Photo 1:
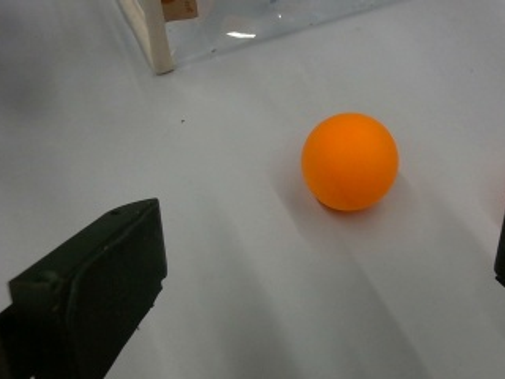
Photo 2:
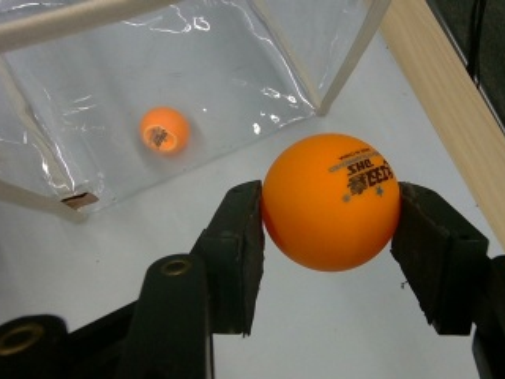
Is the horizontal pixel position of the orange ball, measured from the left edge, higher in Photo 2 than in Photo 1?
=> no
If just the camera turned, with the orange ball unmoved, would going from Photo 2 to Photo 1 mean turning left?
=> yes
